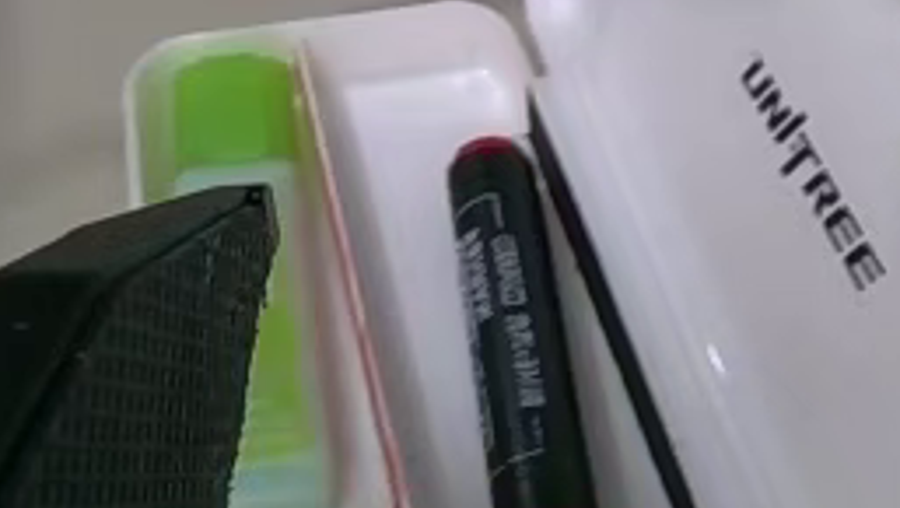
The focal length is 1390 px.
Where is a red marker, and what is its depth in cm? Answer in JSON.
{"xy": [530, 411], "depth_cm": 25.5}
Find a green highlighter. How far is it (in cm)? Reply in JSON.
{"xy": [243, 127], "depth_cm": 29.4}
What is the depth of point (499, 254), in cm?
28.1
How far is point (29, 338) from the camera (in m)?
0.070
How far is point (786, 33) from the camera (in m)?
0.253
